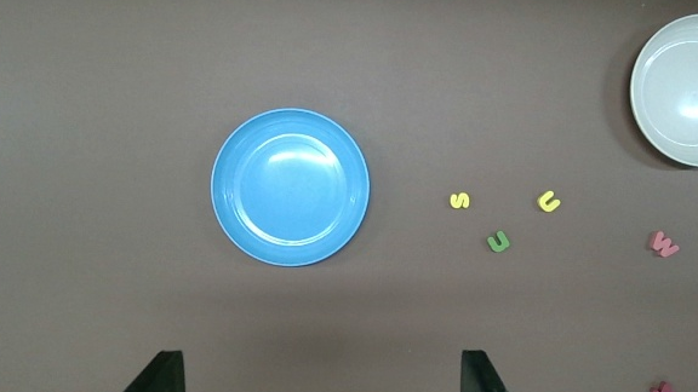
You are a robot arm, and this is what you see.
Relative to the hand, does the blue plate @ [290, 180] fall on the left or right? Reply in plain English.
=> With respect to the fingers, the blue plate @ [290, 180] is located on the left.
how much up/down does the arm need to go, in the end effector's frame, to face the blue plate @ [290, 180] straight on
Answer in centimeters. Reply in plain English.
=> Viewed through the wrist-mounted camera, the blue plate @ [290, 180] is displaced vertically from the gripper's boresight by 2.7cm up.
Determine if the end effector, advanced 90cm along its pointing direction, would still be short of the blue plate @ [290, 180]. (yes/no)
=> no
